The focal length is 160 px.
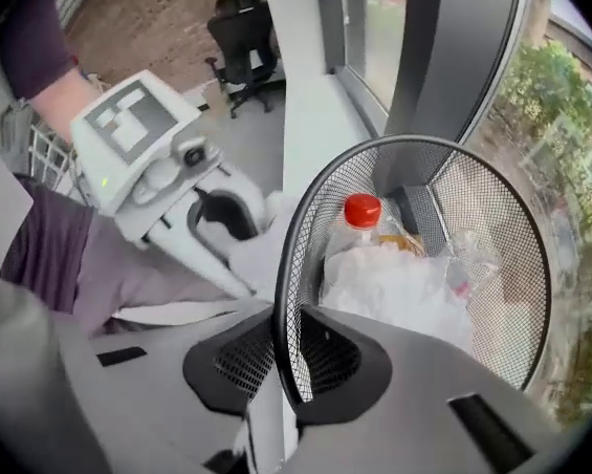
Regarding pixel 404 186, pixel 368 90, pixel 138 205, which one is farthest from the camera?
pixel 368 90

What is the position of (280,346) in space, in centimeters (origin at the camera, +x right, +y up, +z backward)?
(-0.9, -7.1, -9.2)

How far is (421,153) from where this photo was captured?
21.9 cm

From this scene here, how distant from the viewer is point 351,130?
0.42 m

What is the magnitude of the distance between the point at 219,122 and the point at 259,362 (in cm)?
172.6

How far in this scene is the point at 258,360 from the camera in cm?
8.0

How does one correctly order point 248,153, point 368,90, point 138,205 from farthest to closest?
point 248,153 → point 368,90 → point 138,205

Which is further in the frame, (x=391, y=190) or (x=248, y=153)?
(x=248, y=153)

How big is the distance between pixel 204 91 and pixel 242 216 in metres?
1.91

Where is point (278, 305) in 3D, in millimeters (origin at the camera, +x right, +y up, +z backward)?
(-11, -44, -97)

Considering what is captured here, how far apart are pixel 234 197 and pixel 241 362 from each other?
12.2cm

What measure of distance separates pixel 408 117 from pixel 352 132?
0.904 ft

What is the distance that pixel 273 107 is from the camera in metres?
1.07

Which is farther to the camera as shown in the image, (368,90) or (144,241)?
(368,90)

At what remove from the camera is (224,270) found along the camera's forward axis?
0.392 ft

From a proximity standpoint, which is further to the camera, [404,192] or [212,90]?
[212,90]

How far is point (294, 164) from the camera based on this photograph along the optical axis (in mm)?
398

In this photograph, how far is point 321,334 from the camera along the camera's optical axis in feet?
0.27

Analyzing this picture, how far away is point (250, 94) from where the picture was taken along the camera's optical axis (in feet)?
3.43

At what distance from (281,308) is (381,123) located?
0.52 m

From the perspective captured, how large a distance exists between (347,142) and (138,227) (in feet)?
1.62

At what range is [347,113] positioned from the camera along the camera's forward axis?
1.473 feet

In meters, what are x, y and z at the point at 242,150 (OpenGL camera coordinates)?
(-0.381, 0.625, -1.012)
